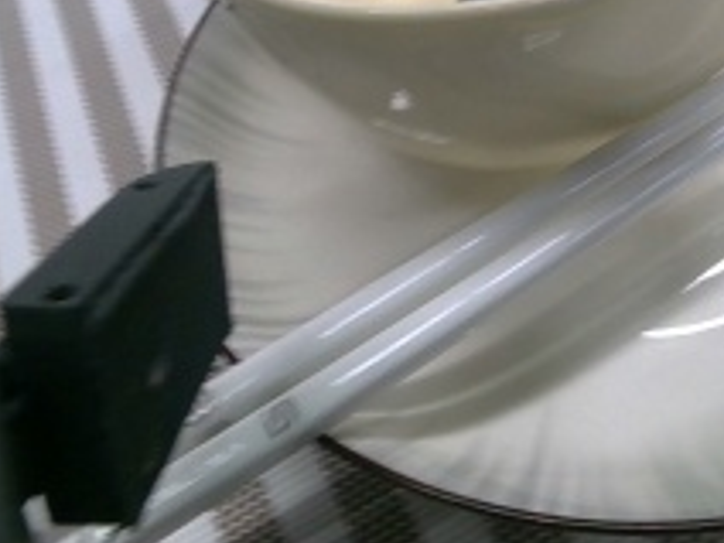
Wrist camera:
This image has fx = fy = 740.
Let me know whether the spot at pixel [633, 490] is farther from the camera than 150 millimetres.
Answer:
No.
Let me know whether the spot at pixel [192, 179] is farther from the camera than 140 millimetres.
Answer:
No.
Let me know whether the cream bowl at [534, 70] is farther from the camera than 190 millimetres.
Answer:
No.
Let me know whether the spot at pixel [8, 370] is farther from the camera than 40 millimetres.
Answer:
Yes.
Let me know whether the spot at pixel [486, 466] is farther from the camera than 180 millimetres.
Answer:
No.
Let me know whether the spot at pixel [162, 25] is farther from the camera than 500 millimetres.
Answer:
No.
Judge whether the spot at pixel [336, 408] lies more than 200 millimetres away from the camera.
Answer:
No.
